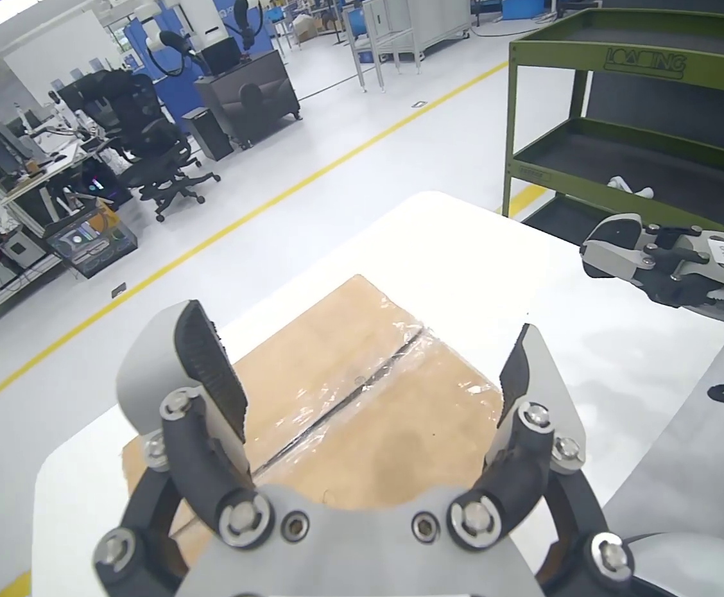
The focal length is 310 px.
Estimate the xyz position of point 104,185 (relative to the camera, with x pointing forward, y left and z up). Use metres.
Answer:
(3.157, 2.736, 1.205)

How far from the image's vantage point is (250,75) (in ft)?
9.92

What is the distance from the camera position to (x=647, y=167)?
803 millimetres

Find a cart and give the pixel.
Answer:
(646, 61)

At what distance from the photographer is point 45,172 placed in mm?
2151

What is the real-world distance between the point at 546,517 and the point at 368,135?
2.86 m

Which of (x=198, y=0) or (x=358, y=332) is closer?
(x=358, y=332)

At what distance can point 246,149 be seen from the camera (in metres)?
3.33

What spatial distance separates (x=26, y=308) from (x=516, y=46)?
3530 millimetres

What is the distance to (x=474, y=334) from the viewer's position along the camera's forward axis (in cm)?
45.4

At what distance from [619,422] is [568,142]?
3.230 feet

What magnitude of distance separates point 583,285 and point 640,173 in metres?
0.63

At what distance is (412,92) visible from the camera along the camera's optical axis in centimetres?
308.7

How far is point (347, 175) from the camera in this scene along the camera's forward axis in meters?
2.28

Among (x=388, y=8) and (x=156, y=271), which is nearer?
(x=156, y=271)

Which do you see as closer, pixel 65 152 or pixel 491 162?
pixel 491 162

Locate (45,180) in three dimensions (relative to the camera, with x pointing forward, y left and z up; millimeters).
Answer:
(2163, 2375, 889)

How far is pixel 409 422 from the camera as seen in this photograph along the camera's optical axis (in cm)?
23.0
